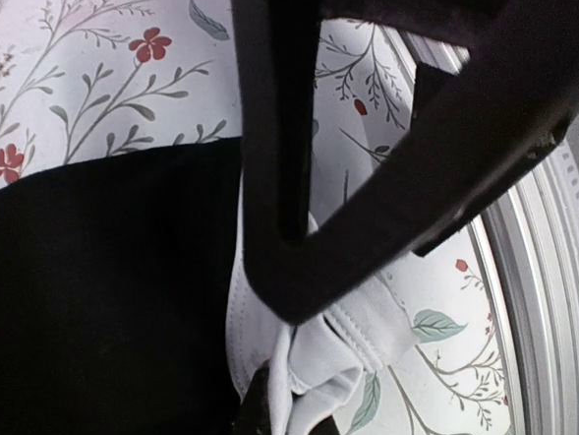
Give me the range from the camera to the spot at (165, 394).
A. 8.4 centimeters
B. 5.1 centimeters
A
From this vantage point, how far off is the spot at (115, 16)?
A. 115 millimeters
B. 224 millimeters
A
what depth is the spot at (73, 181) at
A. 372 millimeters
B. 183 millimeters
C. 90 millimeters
C
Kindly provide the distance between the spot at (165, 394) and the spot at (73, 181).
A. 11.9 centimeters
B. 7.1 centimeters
B
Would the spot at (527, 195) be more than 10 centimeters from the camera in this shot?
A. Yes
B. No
A
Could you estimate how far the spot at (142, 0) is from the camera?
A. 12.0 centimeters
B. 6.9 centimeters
A
